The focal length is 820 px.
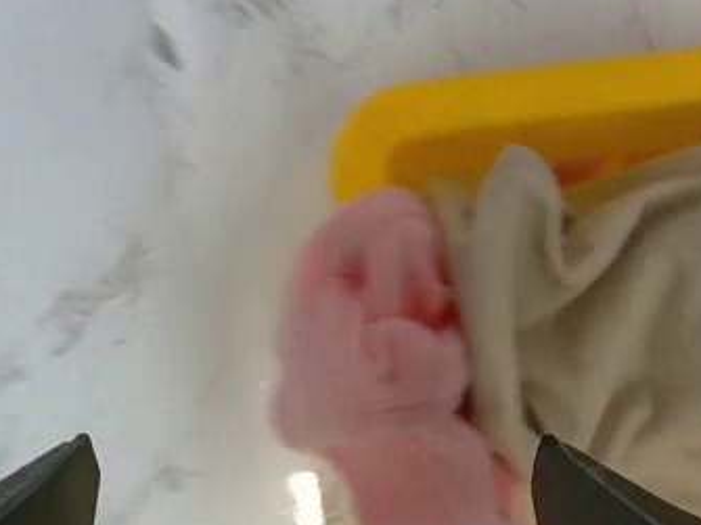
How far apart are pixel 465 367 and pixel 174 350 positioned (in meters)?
0.097

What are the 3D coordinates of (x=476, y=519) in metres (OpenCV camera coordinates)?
(0.025, 0.052, 0.162)

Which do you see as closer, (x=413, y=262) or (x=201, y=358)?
(x=413, y=262)

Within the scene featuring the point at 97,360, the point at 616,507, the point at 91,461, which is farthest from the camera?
the point at 97,360

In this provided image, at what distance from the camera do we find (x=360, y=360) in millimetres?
152

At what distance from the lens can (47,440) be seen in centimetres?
22.0

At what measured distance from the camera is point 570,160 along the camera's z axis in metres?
0.205

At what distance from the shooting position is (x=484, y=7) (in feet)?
0.812

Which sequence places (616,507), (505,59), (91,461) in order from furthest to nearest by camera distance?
(505,59) → (91,461) → (616,507)

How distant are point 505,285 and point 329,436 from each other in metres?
0.046

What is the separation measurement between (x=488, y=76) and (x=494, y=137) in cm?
1.3

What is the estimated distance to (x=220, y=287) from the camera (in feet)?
0.757

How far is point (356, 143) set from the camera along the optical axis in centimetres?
17.6

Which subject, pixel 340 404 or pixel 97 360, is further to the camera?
pixel 97 360

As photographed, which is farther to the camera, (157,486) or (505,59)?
(505,59)

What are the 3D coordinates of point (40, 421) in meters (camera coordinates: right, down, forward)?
(-0.086, 0.044, 0.220)

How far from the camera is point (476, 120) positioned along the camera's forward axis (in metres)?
0.178

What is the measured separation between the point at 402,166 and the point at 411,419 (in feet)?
0.186

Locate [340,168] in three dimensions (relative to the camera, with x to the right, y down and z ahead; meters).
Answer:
(-0.002, -0.020, 0.176)

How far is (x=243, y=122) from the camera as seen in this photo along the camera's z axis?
0.233 meters

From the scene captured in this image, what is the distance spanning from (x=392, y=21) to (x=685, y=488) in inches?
6.00

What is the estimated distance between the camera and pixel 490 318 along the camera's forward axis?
162 mm

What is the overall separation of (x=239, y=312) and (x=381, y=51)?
0.279 ft
